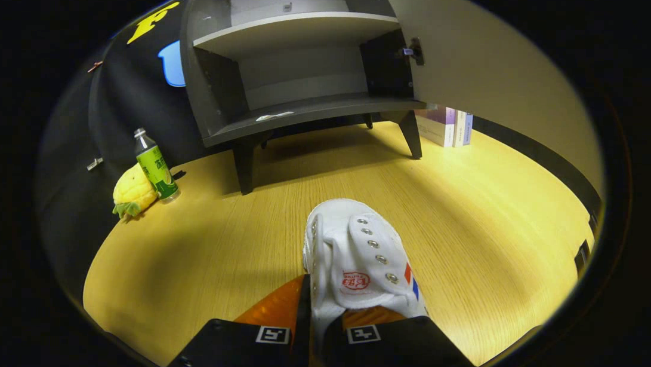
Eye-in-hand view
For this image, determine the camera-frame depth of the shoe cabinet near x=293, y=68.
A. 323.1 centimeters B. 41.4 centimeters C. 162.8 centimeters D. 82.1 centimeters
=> B
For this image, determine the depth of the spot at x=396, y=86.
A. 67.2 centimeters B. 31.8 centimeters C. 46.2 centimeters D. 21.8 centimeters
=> B
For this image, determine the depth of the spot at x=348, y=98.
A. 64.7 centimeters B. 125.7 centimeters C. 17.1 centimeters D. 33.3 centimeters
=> D
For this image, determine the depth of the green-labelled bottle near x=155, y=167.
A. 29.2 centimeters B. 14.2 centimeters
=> A
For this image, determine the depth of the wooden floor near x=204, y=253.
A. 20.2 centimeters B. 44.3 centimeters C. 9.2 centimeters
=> A
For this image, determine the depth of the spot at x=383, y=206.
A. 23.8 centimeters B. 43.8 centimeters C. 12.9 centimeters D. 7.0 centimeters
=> A
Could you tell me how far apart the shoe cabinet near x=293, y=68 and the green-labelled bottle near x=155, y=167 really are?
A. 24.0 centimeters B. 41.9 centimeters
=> B
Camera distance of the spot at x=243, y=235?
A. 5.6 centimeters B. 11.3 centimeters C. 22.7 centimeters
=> C
